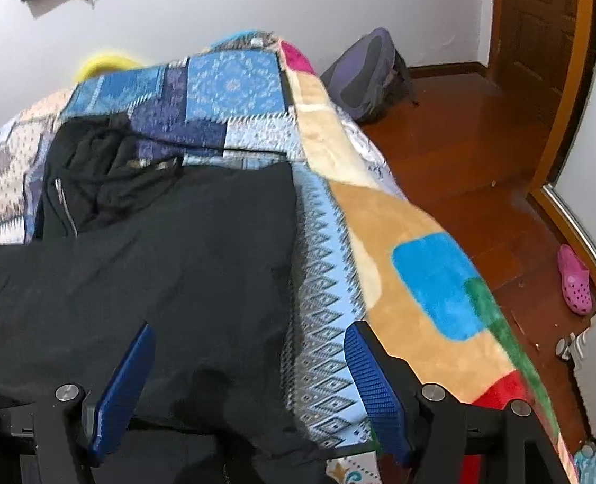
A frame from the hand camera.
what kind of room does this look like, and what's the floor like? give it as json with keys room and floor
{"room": "bedroom", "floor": "shiny reddish-brown"}

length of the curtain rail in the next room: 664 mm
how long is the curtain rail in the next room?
the curtain rail in the next room is 664 mm long.

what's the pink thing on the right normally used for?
it's a shoe, so it's worn on the foot.

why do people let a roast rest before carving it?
resting lets the juices settle back into the meat so it stays moist when cut.

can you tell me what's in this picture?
a black garment is spread out on a colourful patchwork bedspread, with gripper fingers in front and a grey bag and a pink shoe on the floor beyond.

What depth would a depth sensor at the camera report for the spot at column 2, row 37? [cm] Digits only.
72.0

